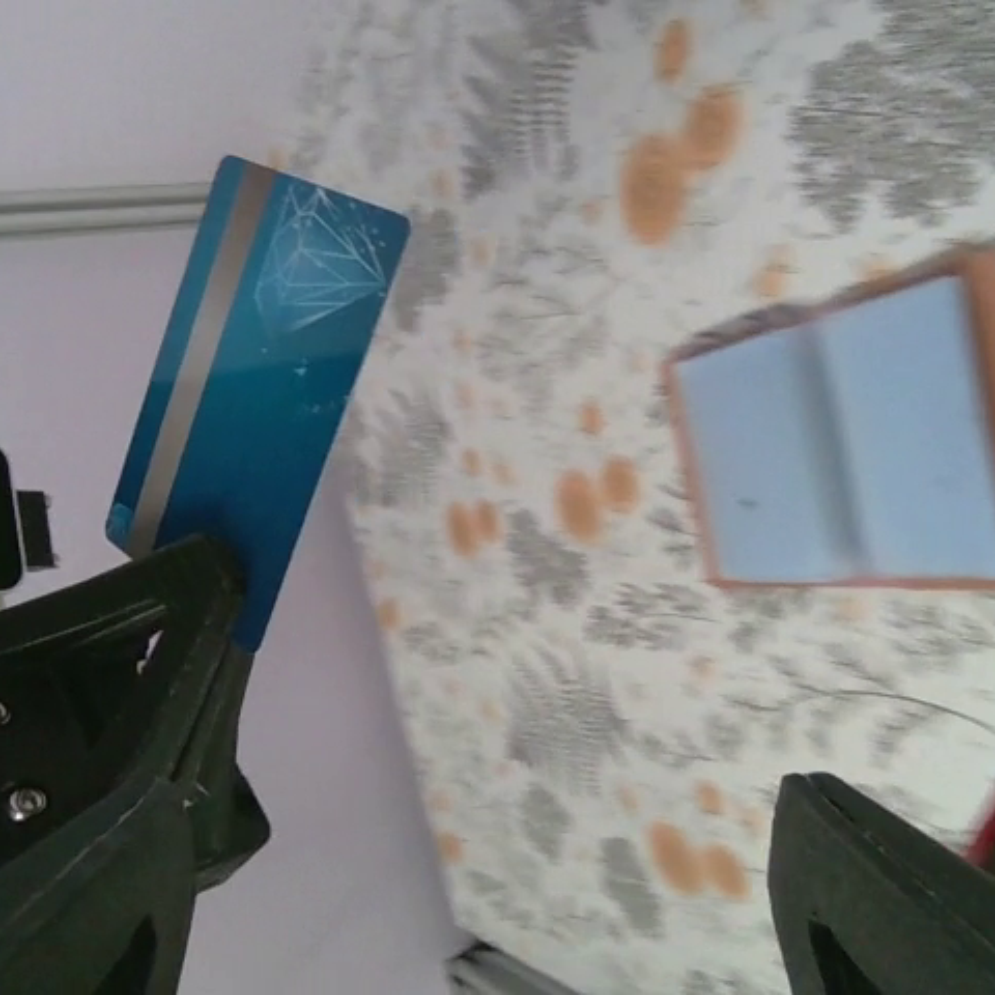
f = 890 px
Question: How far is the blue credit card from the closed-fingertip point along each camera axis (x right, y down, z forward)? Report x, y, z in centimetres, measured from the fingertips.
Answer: (-3.5, -8.1, 7.0)

